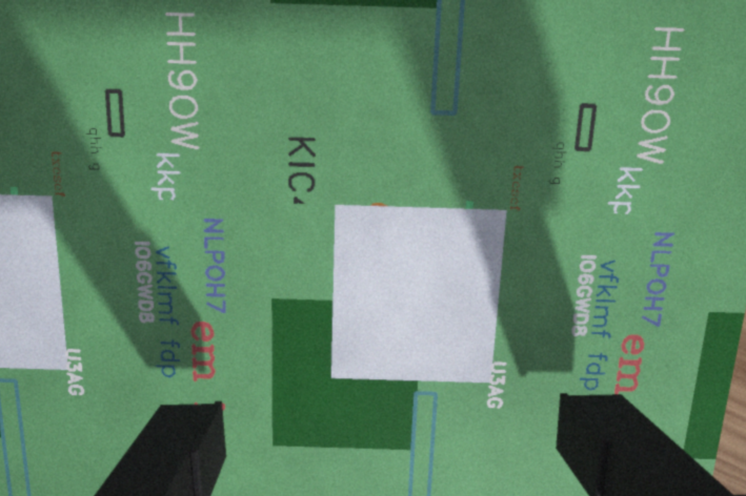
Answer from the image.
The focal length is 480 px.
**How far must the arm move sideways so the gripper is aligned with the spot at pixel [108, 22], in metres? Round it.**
left by 0.07 metres

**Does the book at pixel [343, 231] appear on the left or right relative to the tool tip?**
left

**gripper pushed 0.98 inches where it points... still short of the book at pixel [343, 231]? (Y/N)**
N

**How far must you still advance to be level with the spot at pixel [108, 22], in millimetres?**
16 millimetres

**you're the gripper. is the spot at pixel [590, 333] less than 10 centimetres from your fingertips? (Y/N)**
Y

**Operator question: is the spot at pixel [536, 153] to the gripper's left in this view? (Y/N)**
N

